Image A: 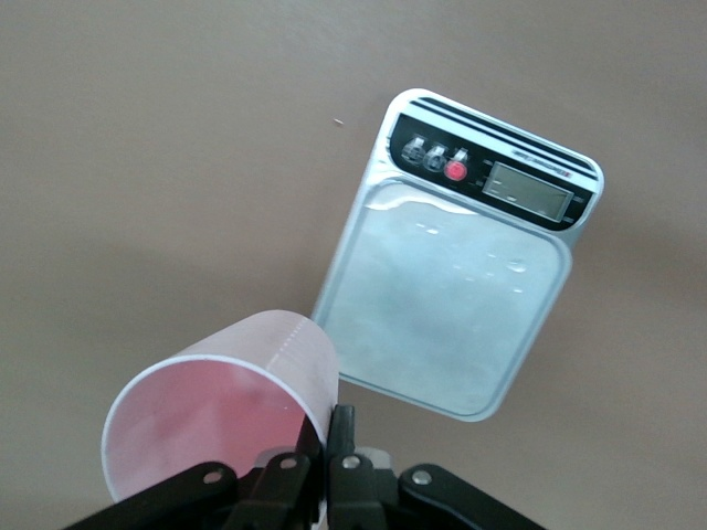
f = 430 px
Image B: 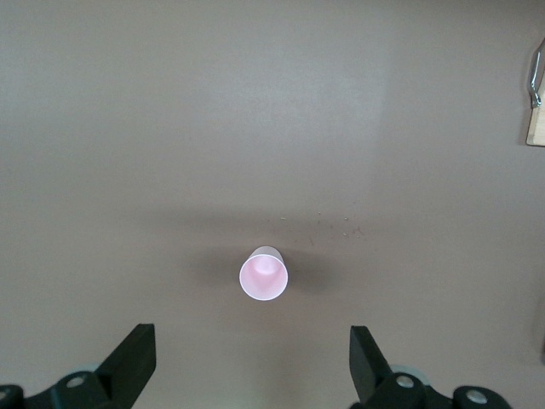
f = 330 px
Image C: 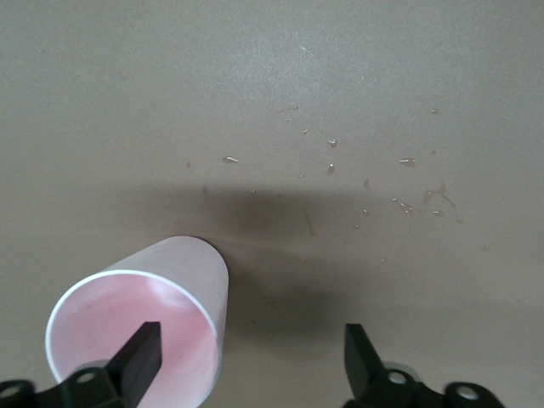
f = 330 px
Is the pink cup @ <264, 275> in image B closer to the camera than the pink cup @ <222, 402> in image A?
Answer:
no
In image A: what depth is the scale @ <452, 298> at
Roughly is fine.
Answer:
~0.28 metres
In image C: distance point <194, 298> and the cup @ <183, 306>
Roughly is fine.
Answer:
~0.09 metres
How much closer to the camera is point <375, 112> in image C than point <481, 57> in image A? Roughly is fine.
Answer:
0.08 metres
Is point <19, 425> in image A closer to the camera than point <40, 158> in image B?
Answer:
yes
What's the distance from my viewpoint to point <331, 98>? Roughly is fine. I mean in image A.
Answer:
~0.28 metres
